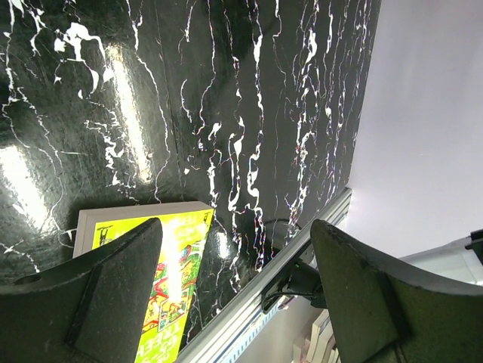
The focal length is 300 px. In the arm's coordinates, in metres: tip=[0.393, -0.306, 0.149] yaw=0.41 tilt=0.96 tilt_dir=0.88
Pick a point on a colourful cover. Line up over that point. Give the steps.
Colourful cover: at (185, 230)
Going straight down, the gripper lands at: (100, 156)
Error right in the image ≈ 0.054 m
Error up in the image ≈ -0.089 m
Image right, in the arm's axes = (cos(yaw), sin(yaw)) = (cos(0.41), sin(0.41)) = (0.917, 0.399)
Image up, in the arm's axes = (-sin(yaw), cos(yaw)) = (-0.399, 0.917)
Move = error right * image right + error up * image up = 0.054 * (0.917, 0.399) + (-0.089) * (-0.399, 0.917) = (0.085, -0.060) m
Target = tip + move = (0.393, -0.306) + (0.085, -0.060) = (0.478, -0.366) m
Distance to move = sqrt(0.085^2 + (-0.060)^2) = 0.104 m
Already lined up (within 0.02 m)? 0.104 >= 0.02, so no
